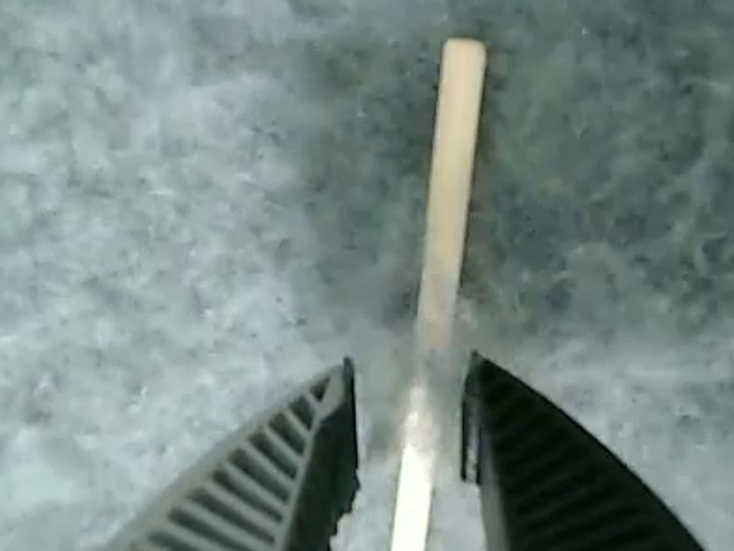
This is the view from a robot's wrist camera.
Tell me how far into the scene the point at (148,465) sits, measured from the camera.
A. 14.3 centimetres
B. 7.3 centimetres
A
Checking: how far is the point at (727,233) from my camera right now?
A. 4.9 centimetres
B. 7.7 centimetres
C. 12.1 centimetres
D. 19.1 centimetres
C
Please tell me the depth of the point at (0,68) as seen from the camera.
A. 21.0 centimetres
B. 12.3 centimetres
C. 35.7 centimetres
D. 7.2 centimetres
B
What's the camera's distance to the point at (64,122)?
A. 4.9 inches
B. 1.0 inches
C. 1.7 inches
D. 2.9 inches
A
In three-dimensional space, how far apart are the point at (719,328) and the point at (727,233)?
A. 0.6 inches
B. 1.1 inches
A
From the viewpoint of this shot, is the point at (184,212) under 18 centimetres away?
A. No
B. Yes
B
